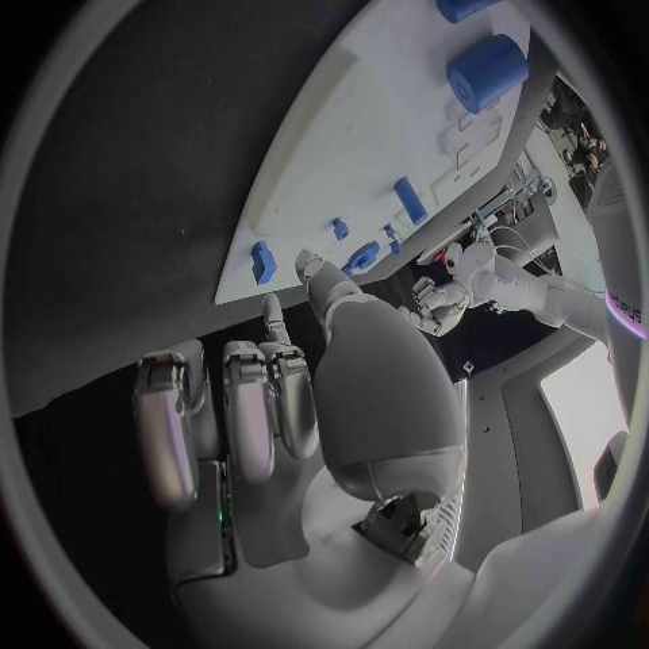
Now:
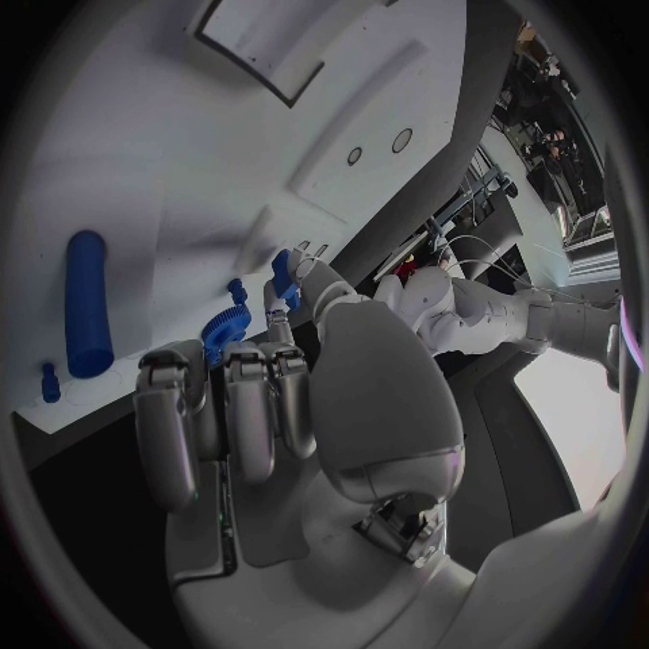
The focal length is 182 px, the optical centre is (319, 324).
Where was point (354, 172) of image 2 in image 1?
[453, 184]
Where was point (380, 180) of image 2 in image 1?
[459, 187]
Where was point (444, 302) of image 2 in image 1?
[487, 264]
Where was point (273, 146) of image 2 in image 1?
[436, 171]
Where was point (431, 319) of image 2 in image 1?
[479, 275]
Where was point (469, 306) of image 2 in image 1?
[503, 273]
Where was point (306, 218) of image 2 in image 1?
[427, 200]
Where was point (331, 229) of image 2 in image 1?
[431, 208]
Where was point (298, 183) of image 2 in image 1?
[435, 185]
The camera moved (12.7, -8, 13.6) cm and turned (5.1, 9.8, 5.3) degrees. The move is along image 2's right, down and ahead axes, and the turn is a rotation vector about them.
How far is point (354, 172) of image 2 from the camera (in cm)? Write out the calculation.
Same point in image 1: (453, 184)
Lens distortion: too large to triangulate
Estimated depth ≈ 11.9 cm
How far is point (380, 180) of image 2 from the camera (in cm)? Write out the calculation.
Same point in image 1: (459, 187)
Lens distortion: too large to triangulate
Estimated depth ≈ 15.0 cm
